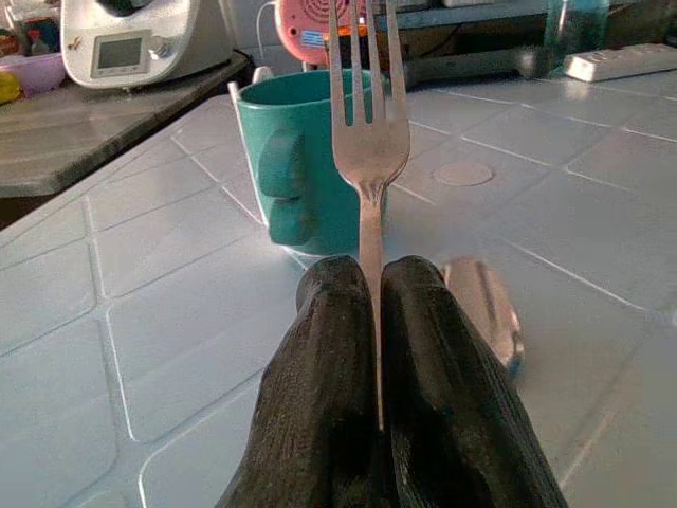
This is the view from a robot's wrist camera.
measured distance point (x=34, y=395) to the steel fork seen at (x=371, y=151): 0.19 meters
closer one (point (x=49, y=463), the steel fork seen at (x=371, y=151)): the steel fork seen at (x=371, y=151)
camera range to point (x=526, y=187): 0.30 meters
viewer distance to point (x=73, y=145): 0.54 meters
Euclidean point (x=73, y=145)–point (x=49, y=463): 0.49 meters
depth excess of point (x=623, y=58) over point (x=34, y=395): 0.29 meters
